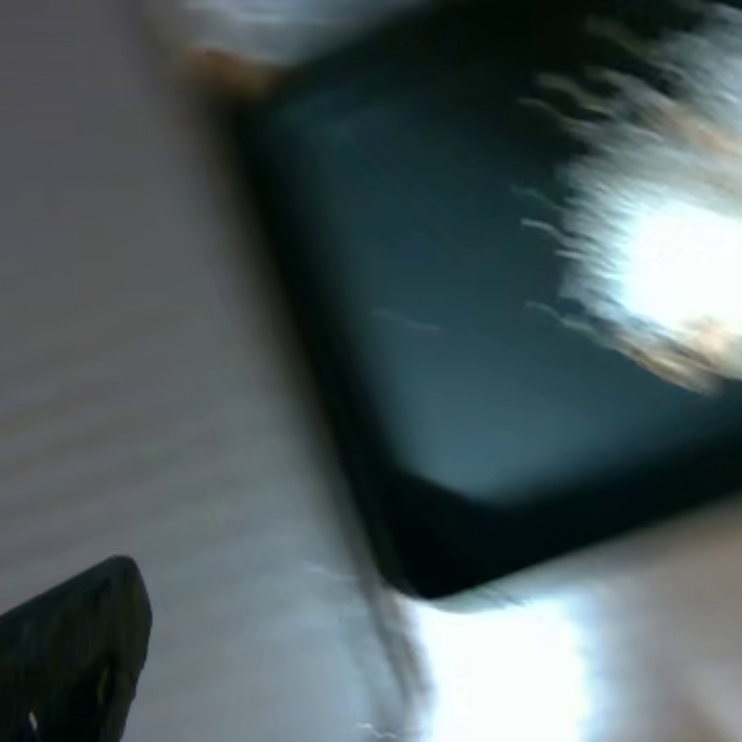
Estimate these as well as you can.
To be level with the black tray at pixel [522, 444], the gripper must still advance 0.142 m.
Compared with the fingertips, the black tray sits off to the side by 0.021 m right.
